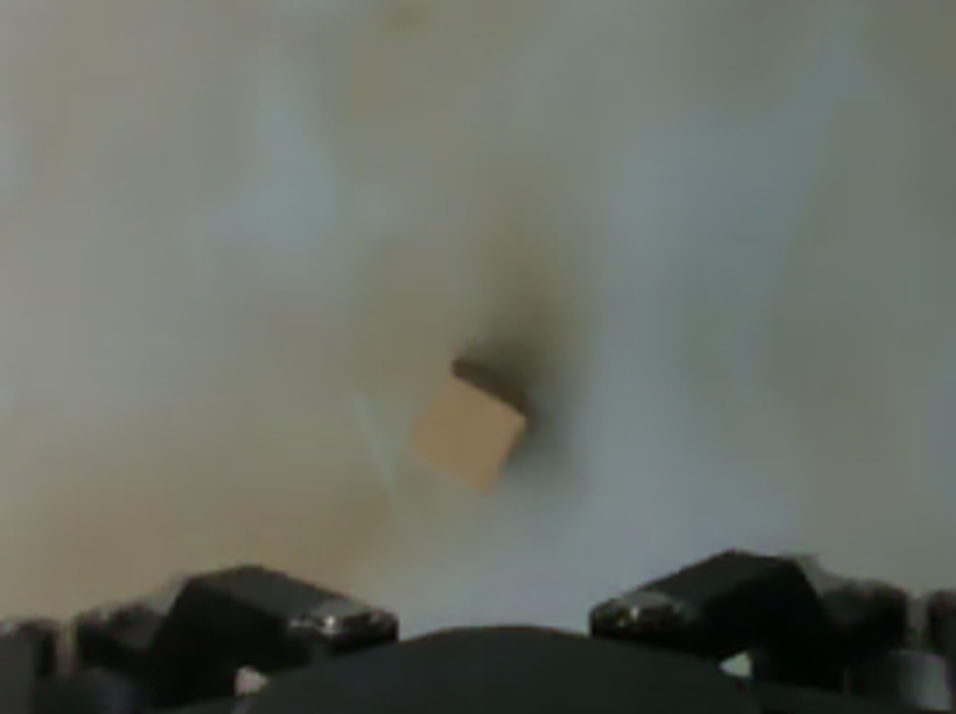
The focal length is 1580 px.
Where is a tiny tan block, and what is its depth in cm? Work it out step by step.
Position in the image: (467, 432)
Edge pixels: (425, 409), (506, 457)
Apparent size = √((506 - 425)² + (457 - 409)²) = 94 px
Real size ≈ 2.1 cm
Distance = focal length · real size / apparent size = 1580 · 2.1 / 94 = 35.3 cm
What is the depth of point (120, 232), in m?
0.346
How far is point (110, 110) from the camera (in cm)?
34.4
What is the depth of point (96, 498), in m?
0.349
